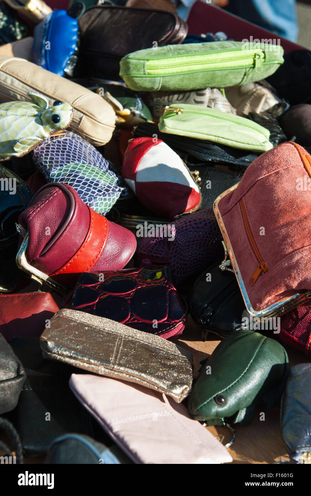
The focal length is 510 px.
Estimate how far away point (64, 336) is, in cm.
39.5
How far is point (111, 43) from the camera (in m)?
0.681
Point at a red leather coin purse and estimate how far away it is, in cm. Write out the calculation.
Pixel: (69, 239)
Endpoints: (19, 225), (131, 256)
Size in pixels = sqrt((131 - 19)^2 + (256 - 225)^2) = 116 px
Physical size: about 10.5 cm
Distance = focal length * physical size / size in pixels = 510 * 10.5 / 116 = 46.2 cm
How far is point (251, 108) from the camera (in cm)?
69.6
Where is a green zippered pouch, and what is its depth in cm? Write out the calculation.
Pixel: (200, 65)
Endpoints: (119, 72), (282, 59)
Size in pixels = sqrt((282 - 119)^2 + (72 - 59)^2) = 164 px
Physical size: about 19.5 cm
Distance = focal length * physical size / size in pixels = 510 * 19.5 / 164 = 60.6 cm
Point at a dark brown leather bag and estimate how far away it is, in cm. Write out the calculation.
Pixel: (122, 36)
Endpoints: (80, 50), (179, 18)
Size in pixels = sqrt((179 - 80)^2 + (50 - 18)^2) = 104 px
Physical size: about 14.0 cm
Distance = focal length * physical size / size in pixels = 510 * 14.0 / 104 = 68.7 cm
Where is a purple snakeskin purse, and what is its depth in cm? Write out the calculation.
Pixel: (133, 299)
Endpoints: (75, 287), (186, 311)
Size in pixels = sqrt((186 - 75)^2 + (311 - 287)^2) = 114 px
Physical size: about 9.9 cm
Distance = focal length * physical size / size in pixels = 510 * 9.9 / 114 = 44.3 cm
